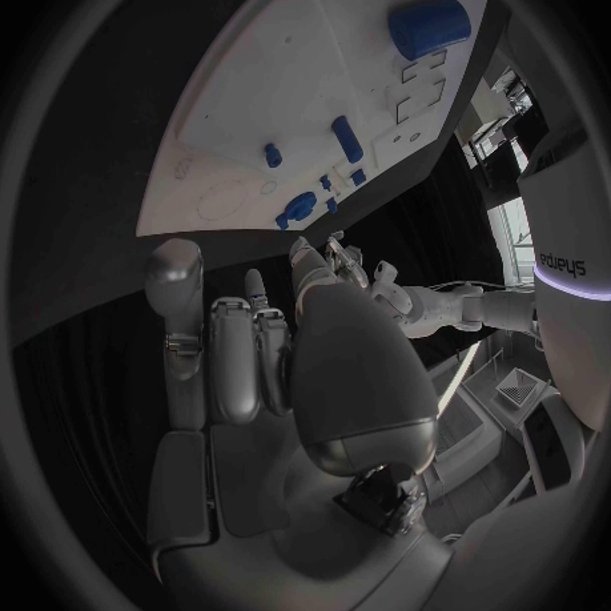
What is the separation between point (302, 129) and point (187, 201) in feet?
0.417

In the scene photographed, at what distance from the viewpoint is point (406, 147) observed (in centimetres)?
25.1

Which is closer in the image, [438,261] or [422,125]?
[422,125]

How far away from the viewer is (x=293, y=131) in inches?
4.95

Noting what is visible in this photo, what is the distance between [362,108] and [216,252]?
297 mm

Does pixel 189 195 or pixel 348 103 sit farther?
pixel 189 195

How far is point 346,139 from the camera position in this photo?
13.5 cm

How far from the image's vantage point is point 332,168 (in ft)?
0.801

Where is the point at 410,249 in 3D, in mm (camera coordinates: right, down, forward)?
(813, -340, 1216)

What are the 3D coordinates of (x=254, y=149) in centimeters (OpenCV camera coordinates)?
(-4.2, -10.5, 12.5)

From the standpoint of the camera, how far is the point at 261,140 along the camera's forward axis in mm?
119

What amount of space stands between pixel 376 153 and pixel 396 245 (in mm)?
1153

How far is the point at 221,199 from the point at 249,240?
0.562 feet

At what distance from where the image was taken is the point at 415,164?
0.385 m

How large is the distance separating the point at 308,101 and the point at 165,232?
0.606 ft

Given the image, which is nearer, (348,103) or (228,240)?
(348,103)

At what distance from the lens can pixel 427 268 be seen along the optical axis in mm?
1217

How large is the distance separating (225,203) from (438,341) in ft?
5.142

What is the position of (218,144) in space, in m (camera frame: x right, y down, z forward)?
(-0.063, -0.093, 0.100)

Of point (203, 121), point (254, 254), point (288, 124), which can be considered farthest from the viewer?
point (254, 254)

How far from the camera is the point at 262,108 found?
0.092 m

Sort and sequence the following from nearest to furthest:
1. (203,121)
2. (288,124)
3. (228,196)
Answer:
(203,121)
(288,124)
(228,196)

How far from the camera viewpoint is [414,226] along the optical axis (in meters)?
1.187
